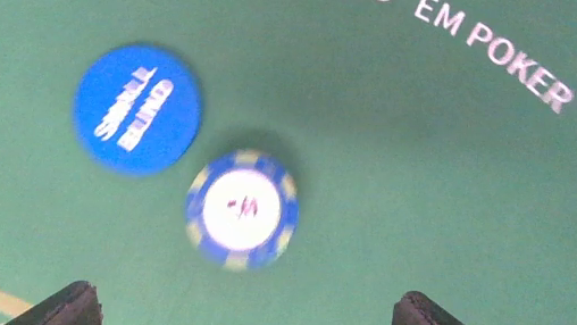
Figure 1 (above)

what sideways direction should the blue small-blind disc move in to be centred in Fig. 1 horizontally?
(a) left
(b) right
(b) right
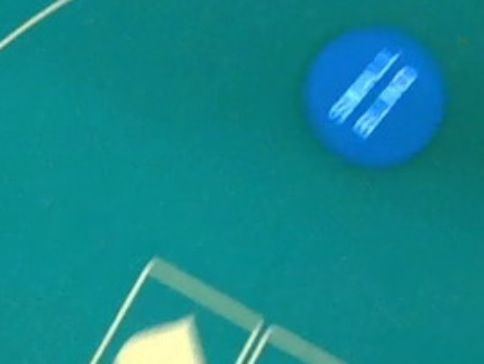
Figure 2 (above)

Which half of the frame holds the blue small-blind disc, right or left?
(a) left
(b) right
(b) right
